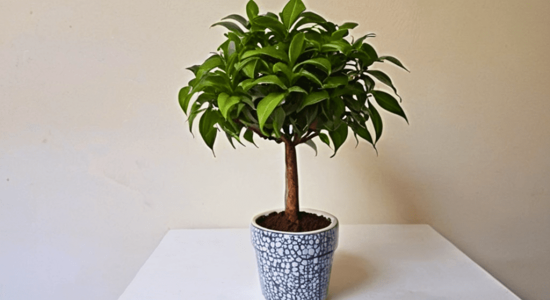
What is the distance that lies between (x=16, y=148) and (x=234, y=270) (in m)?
0.66

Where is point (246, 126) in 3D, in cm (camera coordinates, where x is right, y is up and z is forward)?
(-5, 4, 73)

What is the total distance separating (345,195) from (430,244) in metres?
0.24

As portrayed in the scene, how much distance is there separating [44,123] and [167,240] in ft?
1.41

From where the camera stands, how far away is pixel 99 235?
1145mm

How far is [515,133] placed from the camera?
114 cm

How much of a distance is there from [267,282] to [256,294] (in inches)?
2.3

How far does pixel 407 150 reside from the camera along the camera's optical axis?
1138 millimetres

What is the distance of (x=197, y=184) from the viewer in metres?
1.13

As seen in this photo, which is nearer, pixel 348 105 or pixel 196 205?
pixel 348 105

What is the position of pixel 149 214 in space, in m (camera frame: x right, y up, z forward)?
(-0.33, -0.17, 1.14)

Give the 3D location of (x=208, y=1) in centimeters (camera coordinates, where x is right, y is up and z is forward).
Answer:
(-16, 36, 107)

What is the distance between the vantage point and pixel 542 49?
1112 millimetres

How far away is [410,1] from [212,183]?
2.21ft

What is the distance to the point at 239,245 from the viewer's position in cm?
103

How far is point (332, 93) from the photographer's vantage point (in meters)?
0.65

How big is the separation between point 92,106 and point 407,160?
81 centimetres

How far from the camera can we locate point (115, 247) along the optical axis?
1151mm

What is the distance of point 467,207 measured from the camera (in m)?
1.16
